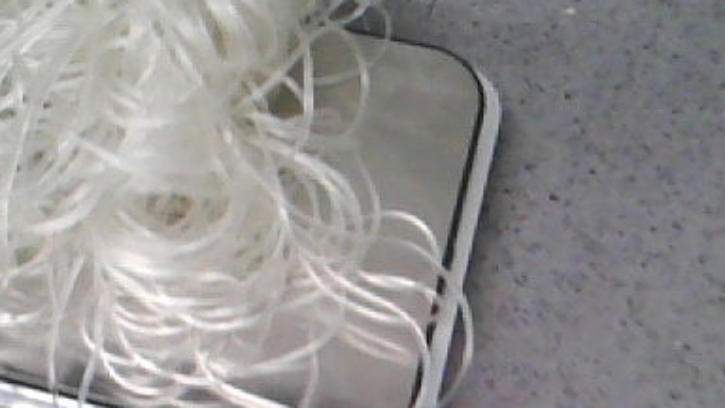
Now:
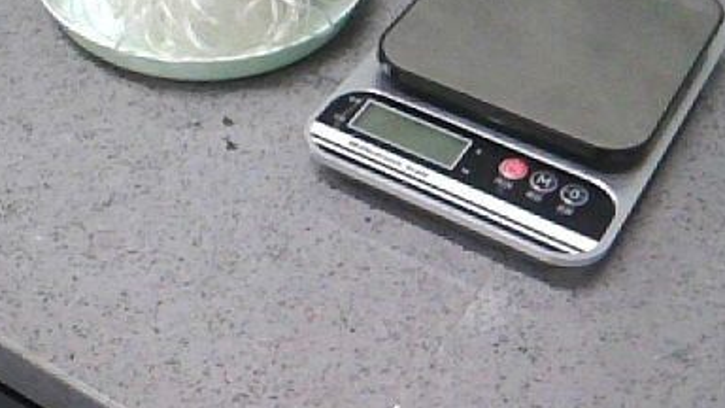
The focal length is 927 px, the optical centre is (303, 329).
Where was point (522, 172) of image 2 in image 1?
out of view
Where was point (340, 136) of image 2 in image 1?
out of view
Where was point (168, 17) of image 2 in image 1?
out of view
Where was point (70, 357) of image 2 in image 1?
out of view
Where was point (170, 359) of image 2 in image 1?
out of view
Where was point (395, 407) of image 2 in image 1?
out of view
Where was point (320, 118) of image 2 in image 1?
out of view
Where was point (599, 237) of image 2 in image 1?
out of view
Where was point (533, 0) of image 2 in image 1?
hidden
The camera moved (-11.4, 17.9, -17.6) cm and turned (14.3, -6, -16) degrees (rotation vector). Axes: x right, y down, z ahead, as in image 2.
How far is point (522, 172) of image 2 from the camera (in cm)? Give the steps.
In image 1: out of view, so can't triangulate
Estimated depth: about 41.5 cm
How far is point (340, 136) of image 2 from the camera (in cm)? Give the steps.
In image 1: out of view, so can't triangulate
Estimated depth: about 42.8 cm
